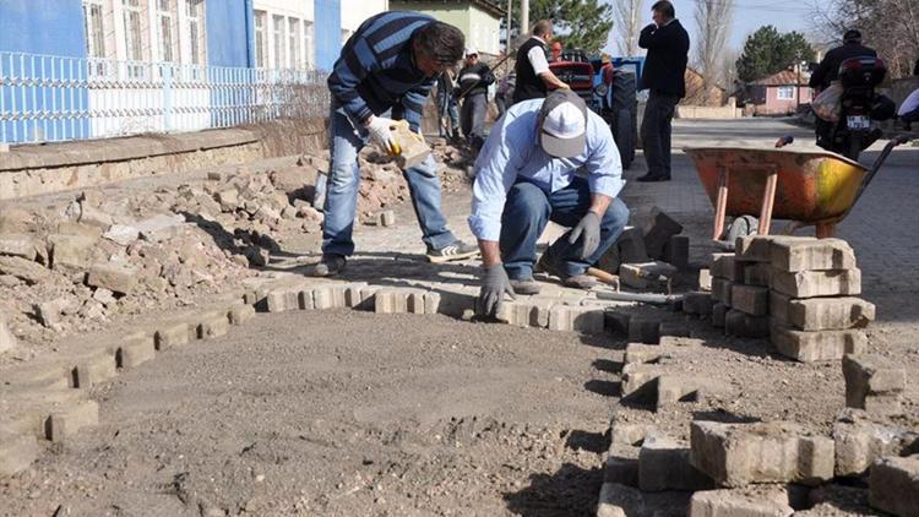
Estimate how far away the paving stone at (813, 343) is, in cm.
427.0
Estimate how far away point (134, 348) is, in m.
4.68
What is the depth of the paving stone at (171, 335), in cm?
495.5
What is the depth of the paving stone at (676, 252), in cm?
608.2
